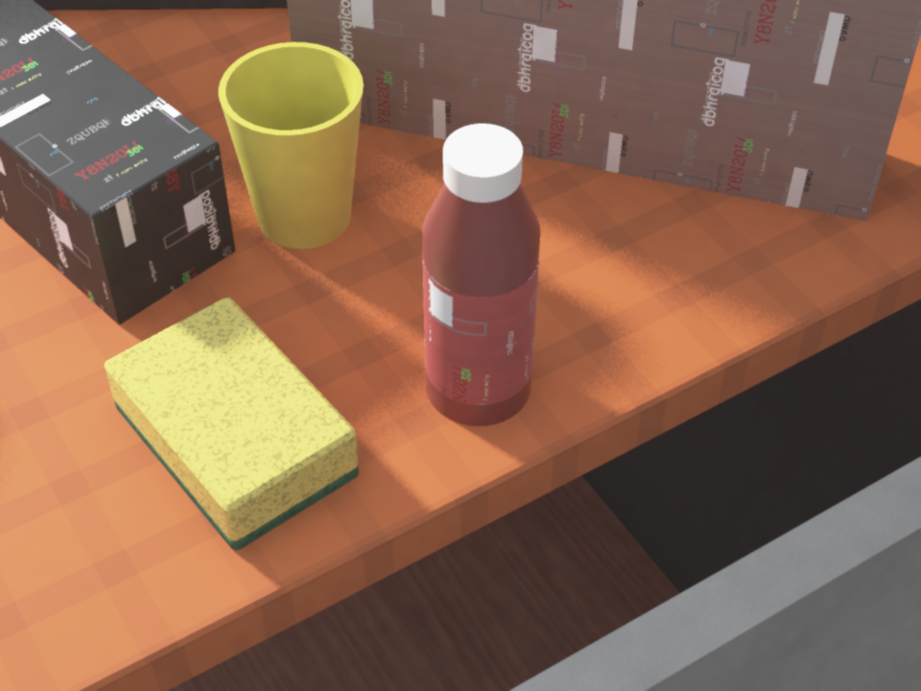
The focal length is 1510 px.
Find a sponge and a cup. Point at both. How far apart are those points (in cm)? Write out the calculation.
Sponge: pixel (233, 421), depth ≈ 62.2 cm
Cup: pixel (296, 162), depth ≈ 68.0 cm
Difference in the image plane ≈ 11.5 cm
Depth difference = 68.0 - 62.2 = 5.8 cm
Distance = sqrt(difference in the image plane^2 + depth difference^2) = sqrt(11.5^2 + 5.8^2) = 12.9 cm
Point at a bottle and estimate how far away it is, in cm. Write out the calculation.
Position in the image: (480, 280)
Opposite edges: (423, 274), (537, 274)
Span in pixels = 537 - 423 = 114 px
Real span ≈ 4.6 cm
Distance = focal length * real span / span in pixels = 1510 * 4.6 / 114 = 60.9 cm
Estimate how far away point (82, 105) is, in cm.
69.2
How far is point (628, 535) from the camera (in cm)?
148.4
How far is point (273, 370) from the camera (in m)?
0.640
